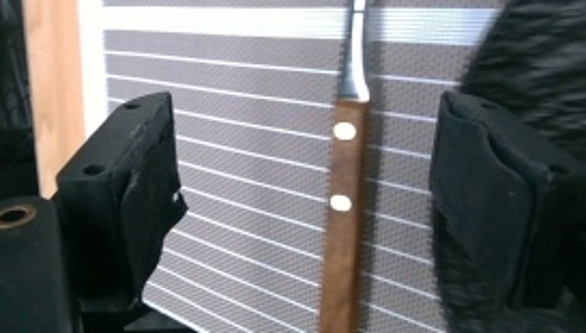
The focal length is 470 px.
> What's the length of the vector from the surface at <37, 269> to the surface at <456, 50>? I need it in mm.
Taking depth into account, the surface at <37, 269> and the surface at <456, 50> are 132 mm apart.
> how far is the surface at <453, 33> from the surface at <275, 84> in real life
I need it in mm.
Between the surface at <275, 84> and the surface at <453, 33>, the distance is 73 mm.
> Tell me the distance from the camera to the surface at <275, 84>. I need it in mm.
In camera coordinates, the surface at <275, 84> has a depth of 190 mm.
